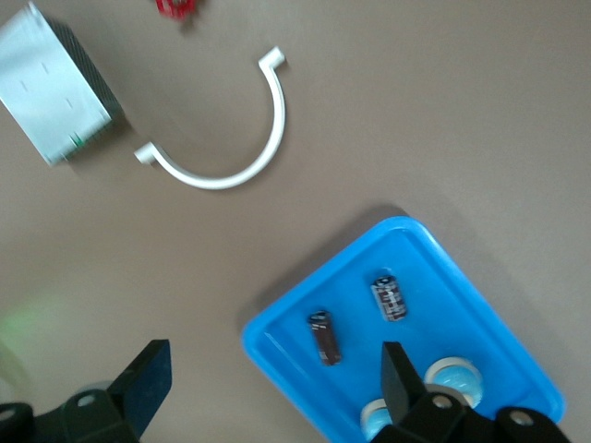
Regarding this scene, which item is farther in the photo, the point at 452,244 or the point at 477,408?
the point at 477,408

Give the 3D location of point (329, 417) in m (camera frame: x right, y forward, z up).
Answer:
(0.040, 0.468, -0.253)

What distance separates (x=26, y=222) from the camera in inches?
18.26

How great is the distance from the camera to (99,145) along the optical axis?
42.9 cm

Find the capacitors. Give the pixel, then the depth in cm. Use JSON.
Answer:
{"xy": [324, 337], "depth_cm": 42.9}

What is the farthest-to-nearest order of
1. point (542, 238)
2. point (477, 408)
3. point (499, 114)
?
point (477, 408)
point (542, 238)
point (499, 114)

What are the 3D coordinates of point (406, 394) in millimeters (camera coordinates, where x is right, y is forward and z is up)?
(35, 115, -55)

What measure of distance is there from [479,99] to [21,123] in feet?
1.639

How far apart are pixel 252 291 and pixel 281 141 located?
19.0 centimetres

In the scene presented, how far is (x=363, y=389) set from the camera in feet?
1.553

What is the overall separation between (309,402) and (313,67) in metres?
0.406

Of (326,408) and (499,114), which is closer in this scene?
(499,114)

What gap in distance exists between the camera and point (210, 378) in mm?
496

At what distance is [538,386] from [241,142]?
17.62 inches

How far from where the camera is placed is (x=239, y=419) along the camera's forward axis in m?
0.508

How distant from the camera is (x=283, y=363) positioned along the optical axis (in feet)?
1.523

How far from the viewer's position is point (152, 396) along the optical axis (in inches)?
5.22

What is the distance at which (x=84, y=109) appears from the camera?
0.382m
